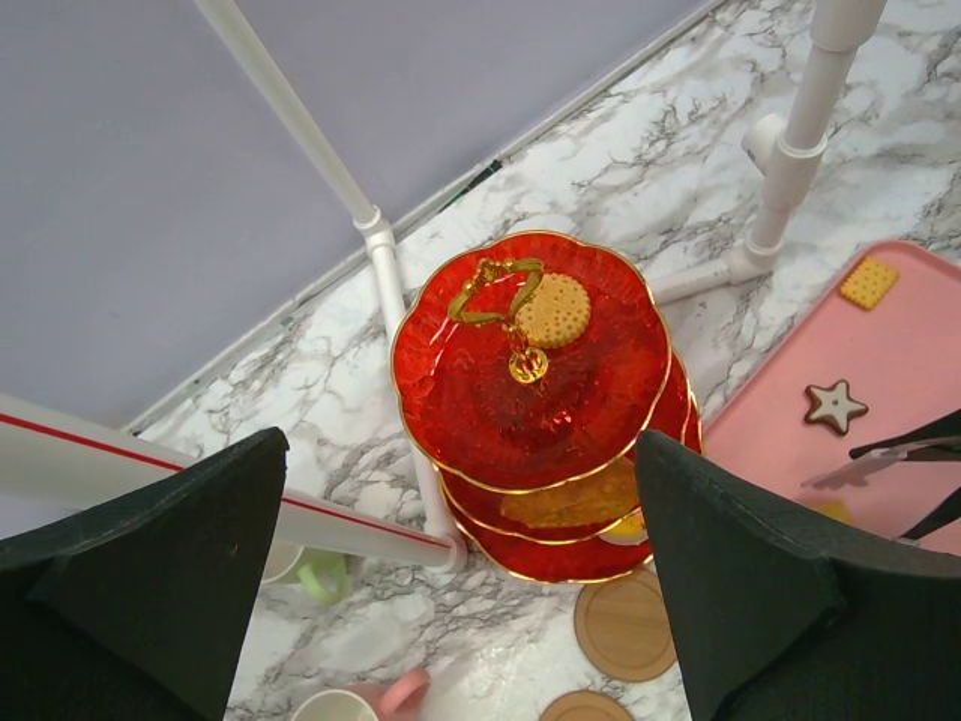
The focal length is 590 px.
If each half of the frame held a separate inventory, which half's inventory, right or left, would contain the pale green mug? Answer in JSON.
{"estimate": "left"}
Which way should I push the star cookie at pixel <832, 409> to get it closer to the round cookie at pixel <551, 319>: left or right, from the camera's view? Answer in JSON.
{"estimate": "left"}
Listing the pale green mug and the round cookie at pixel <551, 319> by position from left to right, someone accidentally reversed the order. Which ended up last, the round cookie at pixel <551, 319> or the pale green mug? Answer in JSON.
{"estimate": "the pale green mug"}
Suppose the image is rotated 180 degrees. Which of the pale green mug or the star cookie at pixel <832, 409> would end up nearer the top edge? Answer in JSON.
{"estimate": "the pale green mug"}
